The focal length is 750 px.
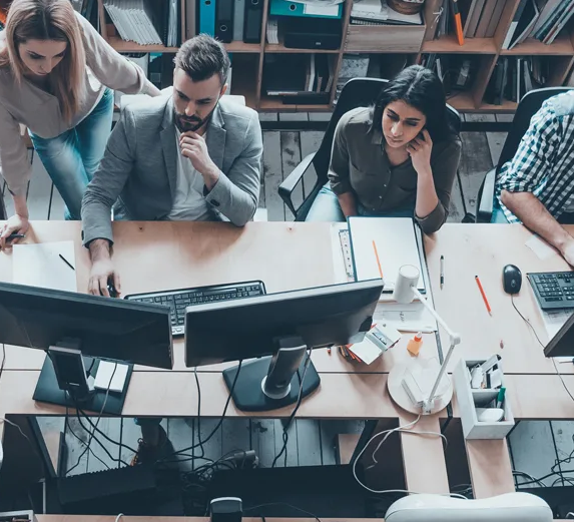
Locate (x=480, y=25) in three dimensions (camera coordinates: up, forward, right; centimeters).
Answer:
(113, 359, 92)

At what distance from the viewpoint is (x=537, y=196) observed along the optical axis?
8.61 ft

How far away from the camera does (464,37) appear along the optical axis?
364 cm

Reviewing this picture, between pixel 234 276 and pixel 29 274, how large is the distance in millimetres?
614

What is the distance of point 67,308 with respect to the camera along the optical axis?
5.78ft

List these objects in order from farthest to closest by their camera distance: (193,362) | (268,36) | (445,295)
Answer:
(268,36)
(445,295)
(193,362)

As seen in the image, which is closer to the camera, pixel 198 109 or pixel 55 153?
pixel 198 109

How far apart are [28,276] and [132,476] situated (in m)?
0.68

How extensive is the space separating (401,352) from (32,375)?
1044 millimetres

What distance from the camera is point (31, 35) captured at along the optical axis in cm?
213

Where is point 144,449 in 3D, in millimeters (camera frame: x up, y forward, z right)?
(-646, 2594, -488)

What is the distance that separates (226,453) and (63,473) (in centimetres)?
58

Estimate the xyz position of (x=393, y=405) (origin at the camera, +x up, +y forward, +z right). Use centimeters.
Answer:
(-40, 211, 30)

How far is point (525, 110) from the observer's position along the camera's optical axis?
2.70m

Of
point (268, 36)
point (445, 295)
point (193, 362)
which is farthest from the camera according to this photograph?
point (268, 36)

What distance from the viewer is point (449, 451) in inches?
84.6

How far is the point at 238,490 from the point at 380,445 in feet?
1.41

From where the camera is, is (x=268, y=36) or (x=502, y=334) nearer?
(x=502, y=334)

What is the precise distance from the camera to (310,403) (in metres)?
2.10

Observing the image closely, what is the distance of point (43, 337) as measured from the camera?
1.88m

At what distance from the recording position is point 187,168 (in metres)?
2.45

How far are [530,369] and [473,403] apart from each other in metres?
0.28
